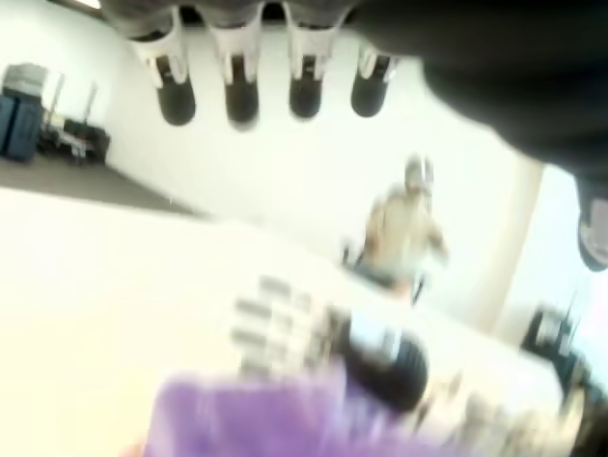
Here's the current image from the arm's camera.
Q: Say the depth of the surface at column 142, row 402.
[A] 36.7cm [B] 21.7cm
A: B
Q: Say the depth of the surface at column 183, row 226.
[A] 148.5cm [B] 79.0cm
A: B
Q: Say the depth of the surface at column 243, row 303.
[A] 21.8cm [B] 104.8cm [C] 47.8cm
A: C
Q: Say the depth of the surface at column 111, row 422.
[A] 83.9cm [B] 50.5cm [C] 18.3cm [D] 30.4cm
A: C
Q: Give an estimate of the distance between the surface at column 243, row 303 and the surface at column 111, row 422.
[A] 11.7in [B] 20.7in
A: A
